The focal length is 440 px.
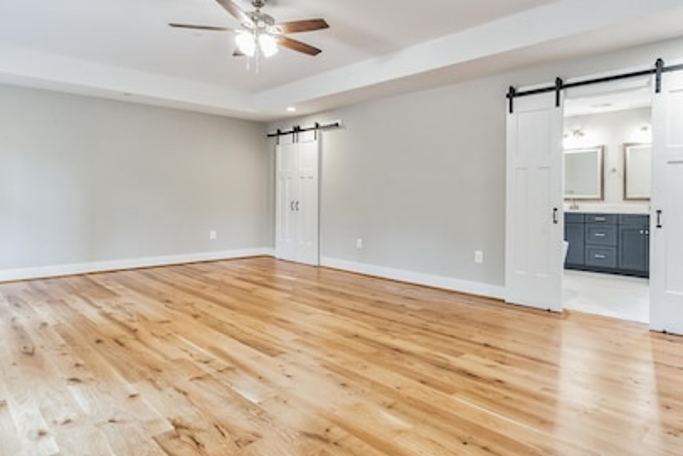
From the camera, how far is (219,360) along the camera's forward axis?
3.12 metres

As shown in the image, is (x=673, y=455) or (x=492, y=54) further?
(x=492, y=54)

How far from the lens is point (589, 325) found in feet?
11.7

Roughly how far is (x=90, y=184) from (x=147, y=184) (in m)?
0.70

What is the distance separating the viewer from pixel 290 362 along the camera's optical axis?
3.03 m

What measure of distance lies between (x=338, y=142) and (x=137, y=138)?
2.87 meters

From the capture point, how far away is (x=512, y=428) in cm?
205

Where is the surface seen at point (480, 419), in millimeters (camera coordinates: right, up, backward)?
(692, -928, -2153)

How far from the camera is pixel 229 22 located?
4093 millimetres

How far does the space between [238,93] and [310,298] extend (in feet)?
11.9

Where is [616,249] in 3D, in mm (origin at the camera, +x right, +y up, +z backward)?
(3865, -305, -5712)

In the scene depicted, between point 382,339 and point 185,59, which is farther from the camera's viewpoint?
point 185,59

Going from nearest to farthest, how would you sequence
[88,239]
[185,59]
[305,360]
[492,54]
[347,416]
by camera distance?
1. [347,416]
2. [305,360]
3. [492,54]
4. [185,59]
5. [88,239]

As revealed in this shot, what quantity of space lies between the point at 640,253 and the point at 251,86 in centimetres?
591

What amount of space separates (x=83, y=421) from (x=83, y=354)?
108 cm

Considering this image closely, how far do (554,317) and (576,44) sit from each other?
240cm

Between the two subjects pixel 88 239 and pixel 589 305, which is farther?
pixel 88 239

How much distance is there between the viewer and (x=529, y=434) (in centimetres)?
199

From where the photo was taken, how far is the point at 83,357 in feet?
10.8

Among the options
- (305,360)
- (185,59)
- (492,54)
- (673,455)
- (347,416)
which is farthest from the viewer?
(185,59)

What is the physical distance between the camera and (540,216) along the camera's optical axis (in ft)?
13.2

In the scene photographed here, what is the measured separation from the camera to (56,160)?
621 cm

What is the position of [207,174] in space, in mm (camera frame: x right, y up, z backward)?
(-2063, 901, -7447)
